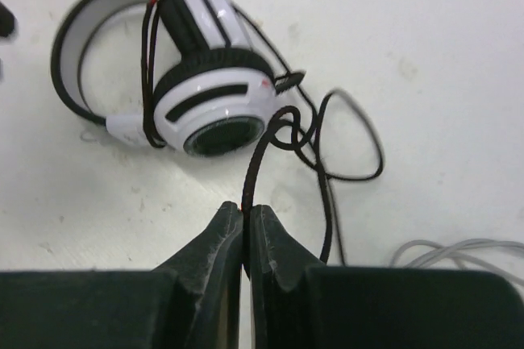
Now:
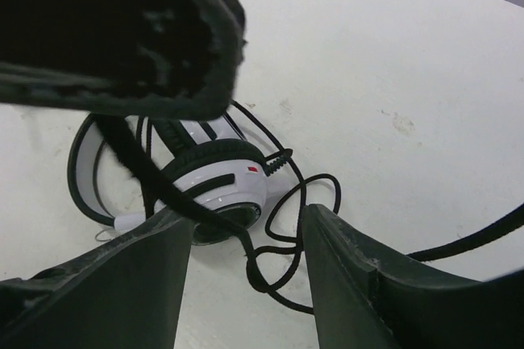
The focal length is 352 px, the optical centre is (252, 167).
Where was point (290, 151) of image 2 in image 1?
[301, 75]
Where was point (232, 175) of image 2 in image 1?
[245, 85]
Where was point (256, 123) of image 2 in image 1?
[265, 41]
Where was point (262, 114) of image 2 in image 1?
[269, 35]
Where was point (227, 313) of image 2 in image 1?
hidden
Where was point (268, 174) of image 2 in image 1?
[276, 93]
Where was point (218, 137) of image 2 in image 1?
[232, 45]
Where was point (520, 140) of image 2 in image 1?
[510, 103]
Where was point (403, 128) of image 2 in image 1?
[407, 74]
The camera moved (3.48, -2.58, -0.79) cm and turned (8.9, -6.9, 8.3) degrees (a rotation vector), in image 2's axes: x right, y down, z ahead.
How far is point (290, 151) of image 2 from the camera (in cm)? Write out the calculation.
Same point in image 1: (301, 75)
Lens distortion: small
Without the rotation = (301, 75) rotated by (-8.9, 6.9, -8.3) degrees = (333, 121)
Disparity in x = 333 - 290 = 43 px
Pixels from centre = 333 - 252 = 81 px
Depth = (focal length * move right - pixels from centre * move ahead) / disparity = (352 * 3.48 - 81 * (-0.79)) / 43 = (1224.96 - (-63.99)) / 43 = 1288.95 / 43 = 30.0 cm
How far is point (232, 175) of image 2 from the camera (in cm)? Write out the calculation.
Same point in image 1: (245, 85)
Lens distortion: small
Without the rotation = (245, 85) rotated by (-8.9, 6.9, -8.3) degrees = (279, 140)
Disparity in x = 279 - 232 = 47 px
Pixels from centre = 279 - 252 = 27 px
Depth = (focal length * move right - pixels from centre * move ahead) / disparity = (352 * 3.48 - 27 * (-0.79)) / 47 = (1224.96 - (-21.33)) / 47 = 1246.29 / 47 = 26.5 cm
